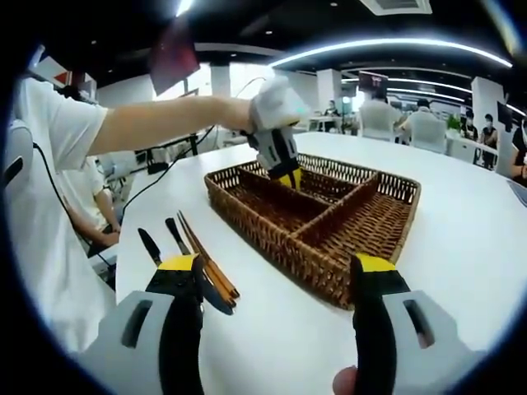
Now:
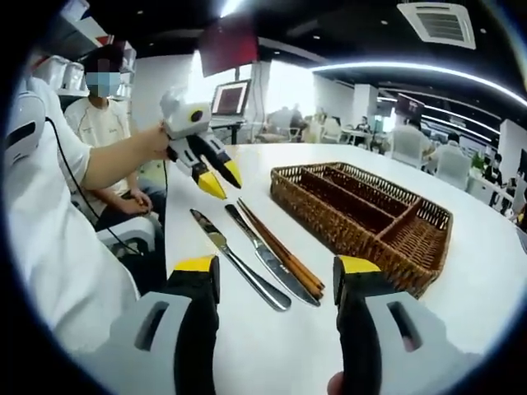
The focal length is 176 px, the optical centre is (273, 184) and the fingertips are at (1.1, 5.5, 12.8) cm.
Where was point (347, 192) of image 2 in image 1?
[278, 184]
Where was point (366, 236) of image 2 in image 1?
[279, 234]
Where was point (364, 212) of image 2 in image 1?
[297, 203]
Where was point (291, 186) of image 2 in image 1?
[216, 189]
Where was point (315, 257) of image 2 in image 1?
[235, 261]
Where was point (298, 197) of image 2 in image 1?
[223, 199]
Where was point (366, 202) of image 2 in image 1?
[298, 192]
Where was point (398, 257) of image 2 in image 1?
[317, 258]
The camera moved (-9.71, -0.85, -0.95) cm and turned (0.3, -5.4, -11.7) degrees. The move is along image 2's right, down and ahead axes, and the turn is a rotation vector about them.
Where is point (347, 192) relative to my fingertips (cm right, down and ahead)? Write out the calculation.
Match in image 1: (278, 184)
Lens distortion: too large to triangulate
Depth ≈ 29.5 cm
Right of the camera ≈ 13.1 cm
Down from the camera ≈ 1.4 cm
Offset = (right, down, depth) - fingertips = (13.1, 1.4, 29.5) - (1.1, 5.5, 12.8) = (12.0, -4.1, 16.7) cm
Is that point where the fingertips would close? no
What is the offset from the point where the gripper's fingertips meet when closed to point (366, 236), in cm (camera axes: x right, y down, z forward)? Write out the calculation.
Match in image 1: (279, 234)
Lens distortion: too large to triangulate
Depth ≈ 17.7 cm
Right of the camera ≈ 10.8 cm
Down from the camera ≈ 6.1 cm
Offset = (right, down, depth) - fingertips = (10.8, 6.1, 17.7) - (1.1, 5.5, 12.8) = (9.7, 0.6, 4.9) cm
Is that point where the fingertips would close? no
